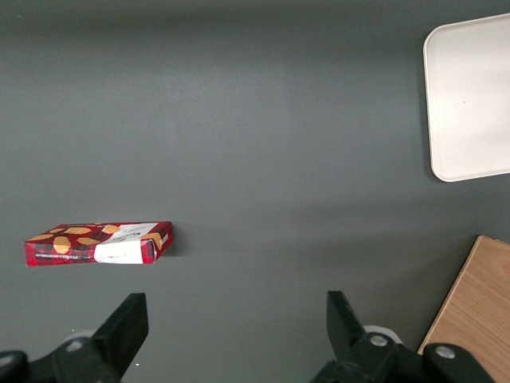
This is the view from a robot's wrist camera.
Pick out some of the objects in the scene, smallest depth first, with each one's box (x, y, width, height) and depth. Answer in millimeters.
red cookie box: [24, 221, 149, 46], 458 mm
brown wooden board: [419, 236, 91, 147], 514 mm
white tray: [424, 14, 86, 168], 526 mm

